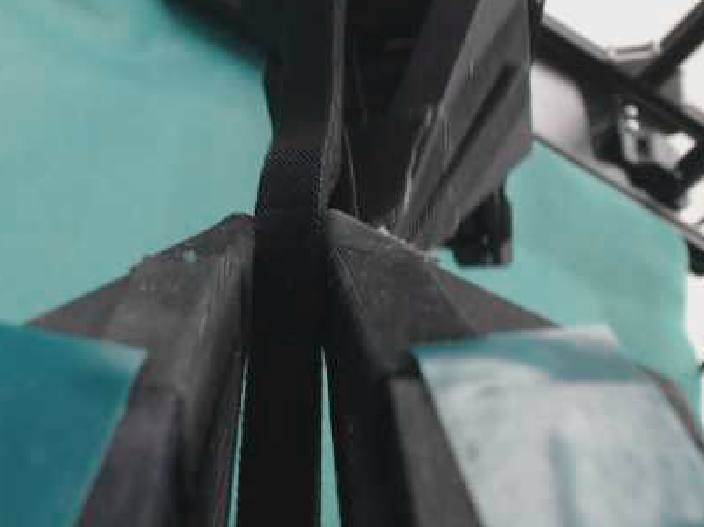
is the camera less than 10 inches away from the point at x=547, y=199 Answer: No.
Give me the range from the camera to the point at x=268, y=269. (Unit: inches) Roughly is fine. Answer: Approximately 6 inches.
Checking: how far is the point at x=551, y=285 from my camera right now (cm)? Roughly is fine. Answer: 67 centimeters, roughly.
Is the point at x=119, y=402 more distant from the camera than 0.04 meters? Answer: Yes.
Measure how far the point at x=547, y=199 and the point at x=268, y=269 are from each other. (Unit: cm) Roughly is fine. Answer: Best guess: 58 centimeters.
